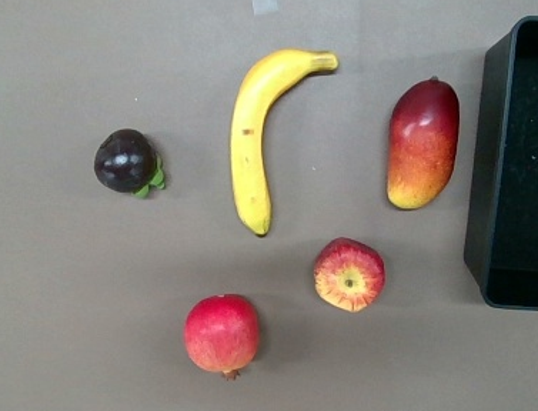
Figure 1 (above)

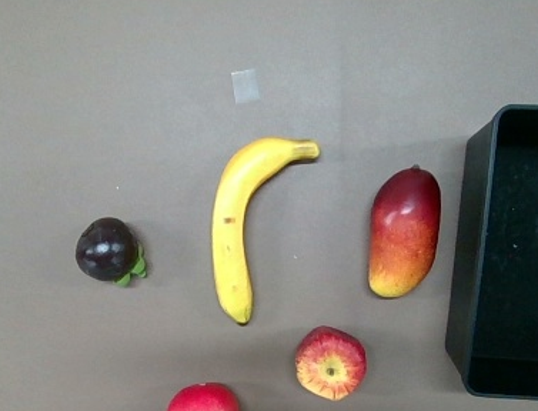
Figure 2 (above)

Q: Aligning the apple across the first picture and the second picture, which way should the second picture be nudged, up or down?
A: Up.
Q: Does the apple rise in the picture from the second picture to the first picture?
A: Yes.
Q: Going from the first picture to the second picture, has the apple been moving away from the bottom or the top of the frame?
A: The top.
